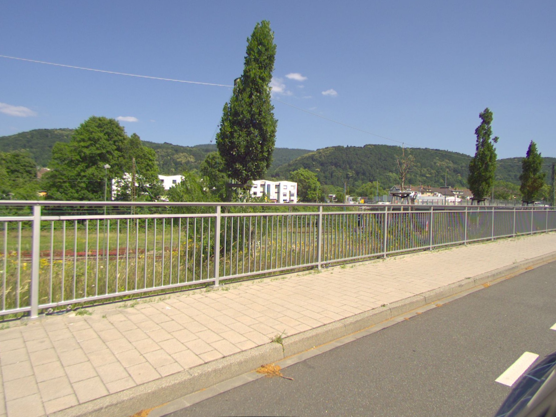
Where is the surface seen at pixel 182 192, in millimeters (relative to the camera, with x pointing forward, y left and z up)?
(7230, 2044, 333)

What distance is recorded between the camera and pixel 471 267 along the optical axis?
7810 mm

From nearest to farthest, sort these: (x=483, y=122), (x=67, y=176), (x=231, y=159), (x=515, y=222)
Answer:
(x=231, y=159) < (x=515, y=222) < (x=483, y=122) < (x=67, y=176)

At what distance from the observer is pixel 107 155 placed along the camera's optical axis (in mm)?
76851

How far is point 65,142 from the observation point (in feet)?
247

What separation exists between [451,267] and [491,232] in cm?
712

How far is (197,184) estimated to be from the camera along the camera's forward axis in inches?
351

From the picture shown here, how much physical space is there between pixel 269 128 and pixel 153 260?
12.5 feet

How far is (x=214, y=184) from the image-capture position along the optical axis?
850 cm

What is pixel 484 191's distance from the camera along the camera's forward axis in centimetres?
1731

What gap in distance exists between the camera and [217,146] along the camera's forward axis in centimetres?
798

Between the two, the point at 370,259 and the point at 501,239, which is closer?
the point at 370,259

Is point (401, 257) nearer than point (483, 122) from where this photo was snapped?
Yes

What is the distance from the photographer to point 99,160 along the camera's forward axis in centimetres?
7580

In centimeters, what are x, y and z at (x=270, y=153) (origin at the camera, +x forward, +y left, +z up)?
(836, 20, 128)

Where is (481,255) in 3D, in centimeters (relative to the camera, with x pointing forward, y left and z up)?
(940, -532, -119)

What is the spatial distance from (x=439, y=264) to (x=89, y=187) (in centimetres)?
7974

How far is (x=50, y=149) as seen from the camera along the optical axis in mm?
75281

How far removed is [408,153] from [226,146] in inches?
299

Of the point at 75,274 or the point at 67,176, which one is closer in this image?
the point at 75,274

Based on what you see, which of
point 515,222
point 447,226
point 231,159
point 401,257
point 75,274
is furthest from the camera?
point 75,274

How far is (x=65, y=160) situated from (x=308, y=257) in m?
83.7

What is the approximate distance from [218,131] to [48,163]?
79.0 m
